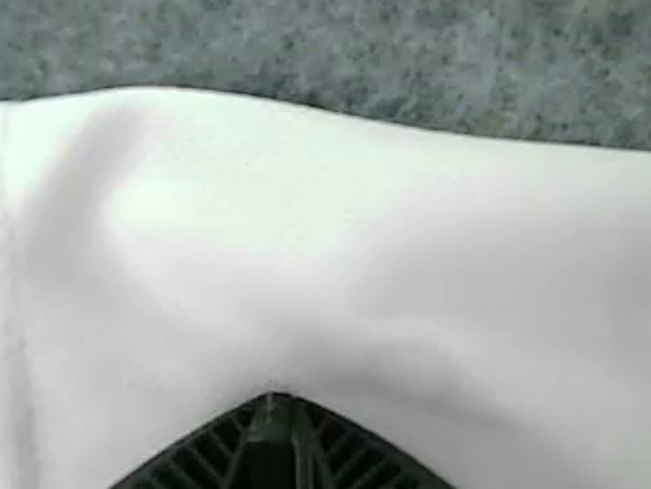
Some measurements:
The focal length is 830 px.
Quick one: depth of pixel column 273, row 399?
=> 4.5 inches
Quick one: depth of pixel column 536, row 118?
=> 4.5 inches
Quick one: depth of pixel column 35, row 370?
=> 4.6 inches
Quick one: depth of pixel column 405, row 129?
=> 4.5 inches
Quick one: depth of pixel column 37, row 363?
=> 4.6 inches
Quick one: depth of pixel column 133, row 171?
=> 4.5 inches
